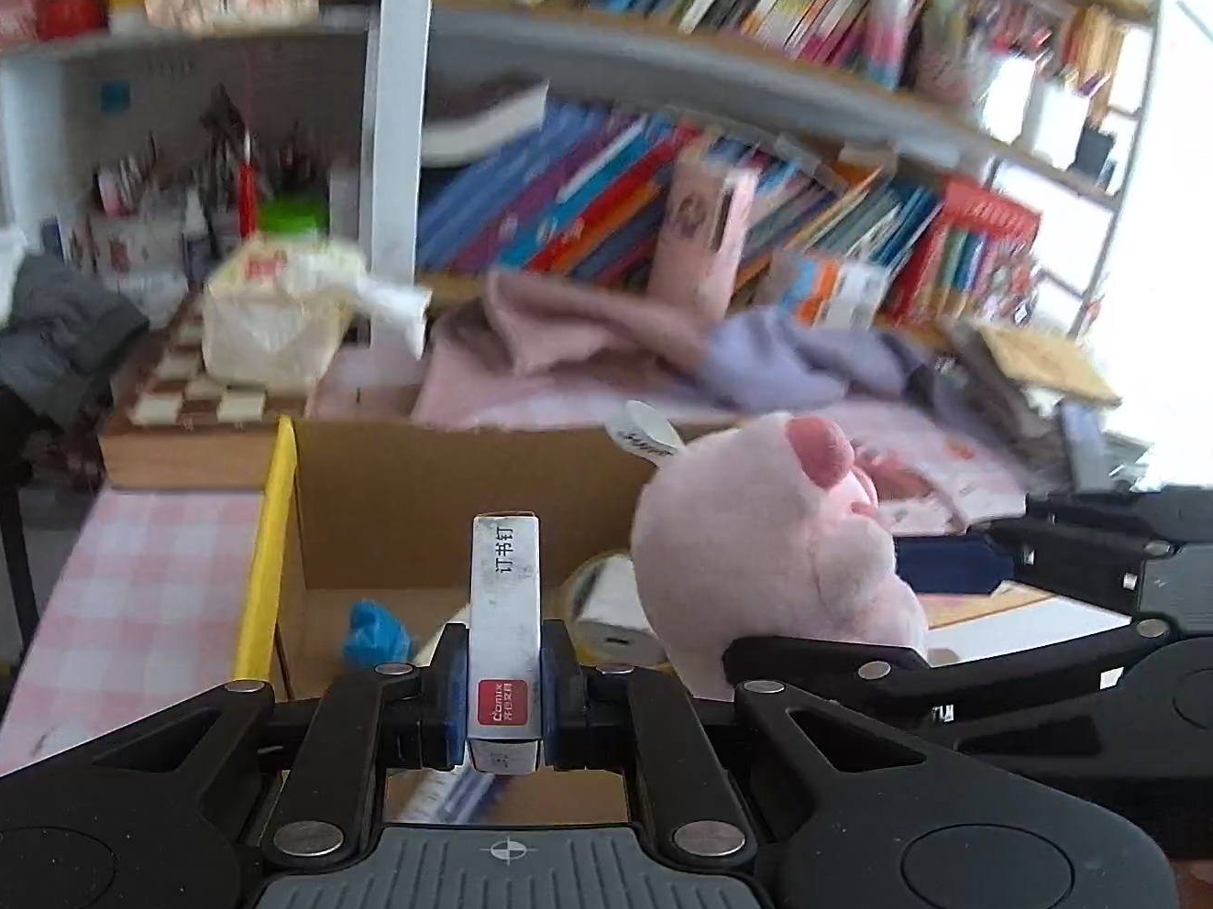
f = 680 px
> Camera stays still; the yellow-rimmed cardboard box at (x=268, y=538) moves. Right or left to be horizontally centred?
right
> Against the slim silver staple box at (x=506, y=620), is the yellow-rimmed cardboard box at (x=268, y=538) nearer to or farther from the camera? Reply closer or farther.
farther
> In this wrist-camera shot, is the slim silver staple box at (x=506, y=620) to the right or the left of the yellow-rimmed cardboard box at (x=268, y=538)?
right
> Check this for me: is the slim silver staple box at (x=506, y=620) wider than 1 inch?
no
